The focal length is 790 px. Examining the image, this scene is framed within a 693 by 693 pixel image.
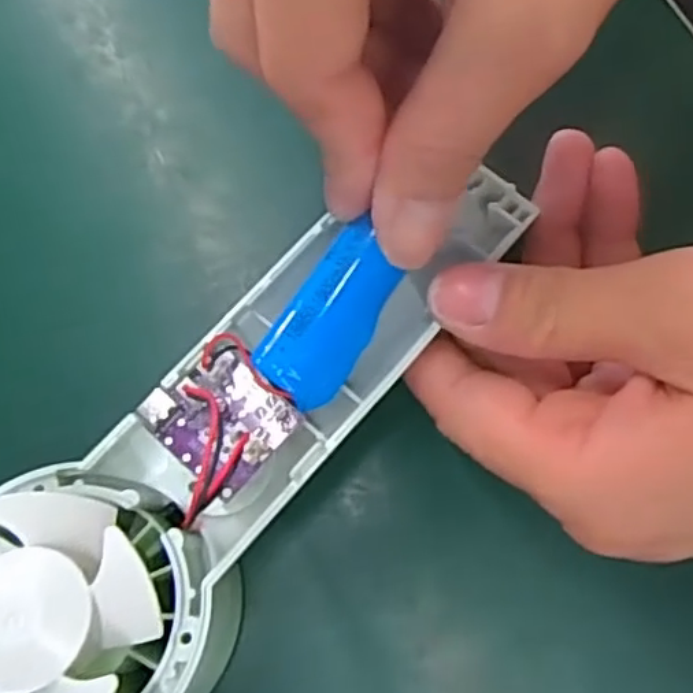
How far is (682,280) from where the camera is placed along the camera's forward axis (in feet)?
0.482

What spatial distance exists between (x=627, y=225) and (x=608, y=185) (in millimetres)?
11

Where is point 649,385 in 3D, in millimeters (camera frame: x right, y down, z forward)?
(63, 8, 155)

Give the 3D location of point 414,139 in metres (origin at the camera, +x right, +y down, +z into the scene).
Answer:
(0.014, -0.043, 0.158)

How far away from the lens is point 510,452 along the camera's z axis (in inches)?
6.57

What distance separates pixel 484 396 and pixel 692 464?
5.0 centimetres

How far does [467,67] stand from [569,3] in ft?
0.072

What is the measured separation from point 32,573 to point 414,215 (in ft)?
0.339

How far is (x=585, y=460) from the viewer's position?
15.3 centimetres

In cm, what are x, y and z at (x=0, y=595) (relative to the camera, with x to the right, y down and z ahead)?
(-6.4, 4.7, 16.4)

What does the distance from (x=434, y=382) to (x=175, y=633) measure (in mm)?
77

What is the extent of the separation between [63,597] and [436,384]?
0.088 meters

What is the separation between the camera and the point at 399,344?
0.200 m

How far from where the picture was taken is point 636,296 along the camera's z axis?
0.150 metres

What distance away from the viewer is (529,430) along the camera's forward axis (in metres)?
0.165

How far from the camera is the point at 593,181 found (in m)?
0.192

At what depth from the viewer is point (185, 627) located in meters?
0.176

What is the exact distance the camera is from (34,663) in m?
0.160
